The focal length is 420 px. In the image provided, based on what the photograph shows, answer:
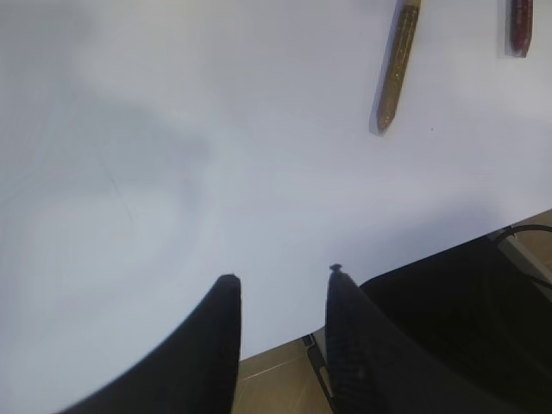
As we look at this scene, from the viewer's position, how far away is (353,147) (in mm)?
340

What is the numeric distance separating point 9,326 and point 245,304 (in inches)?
7.55

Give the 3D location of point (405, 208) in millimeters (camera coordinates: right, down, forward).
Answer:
(106, 13, 347)

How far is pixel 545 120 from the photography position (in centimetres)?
34.3

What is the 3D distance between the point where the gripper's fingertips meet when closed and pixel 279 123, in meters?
0.23

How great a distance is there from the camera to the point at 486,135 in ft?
1.12

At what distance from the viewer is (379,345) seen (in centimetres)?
8.1

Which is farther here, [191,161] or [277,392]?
[277,392]

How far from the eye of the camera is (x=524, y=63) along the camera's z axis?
1.107 ft

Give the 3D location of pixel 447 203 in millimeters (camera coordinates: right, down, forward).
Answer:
(139, 9, 348)

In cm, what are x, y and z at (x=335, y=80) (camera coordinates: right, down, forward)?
(4.7, -8.8, 33.4)

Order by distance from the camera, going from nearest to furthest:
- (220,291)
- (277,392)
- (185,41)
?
(220,291), (185,41), (277,392)

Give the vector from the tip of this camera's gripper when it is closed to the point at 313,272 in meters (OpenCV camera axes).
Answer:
(0.028, 0.034, 0.230)

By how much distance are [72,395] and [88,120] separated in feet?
0.75

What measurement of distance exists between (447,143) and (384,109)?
0.06 m

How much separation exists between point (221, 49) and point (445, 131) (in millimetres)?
189

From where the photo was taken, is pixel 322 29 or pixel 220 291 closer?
pixel 220 291

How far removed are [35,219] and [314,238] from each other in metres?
0.22

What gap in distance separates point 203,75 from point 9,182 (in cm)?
17.4

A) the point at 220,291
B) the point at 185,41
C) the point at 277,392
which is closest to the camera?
the point at 220,291

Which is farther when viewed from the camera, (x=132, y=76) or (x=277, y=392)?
(x=277, y=392)

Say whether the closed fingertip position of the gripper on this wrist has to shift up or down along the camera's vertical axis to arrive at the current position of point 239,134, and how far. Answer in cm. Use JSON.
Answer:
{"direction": "up", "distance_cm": 7.8}

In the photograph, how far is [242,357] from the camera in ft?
1.18

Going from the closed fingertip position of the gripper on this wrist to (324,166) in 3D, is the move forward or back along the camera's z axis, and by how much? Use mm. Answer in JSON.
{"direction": "forward", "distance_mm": 221}

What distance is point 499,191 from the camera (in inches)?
13.71

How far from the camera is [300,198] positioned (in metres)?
0.34

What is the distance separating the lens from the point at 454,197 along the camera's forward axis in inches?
13.69
